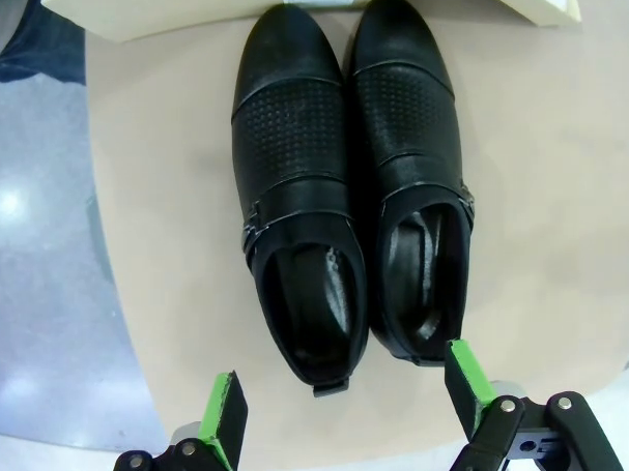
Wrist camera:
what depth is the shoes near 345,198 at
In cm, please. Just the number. 21.6
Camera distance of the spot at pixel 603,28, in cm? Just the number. 27.8
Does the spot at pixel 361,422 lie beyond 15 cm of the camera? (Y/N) Y
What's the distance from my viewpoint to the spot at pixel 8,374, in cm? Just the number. 124.9
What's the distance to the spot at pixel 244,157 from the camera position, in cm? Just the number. 25.0
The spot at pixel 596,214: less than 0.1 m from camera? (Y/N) N
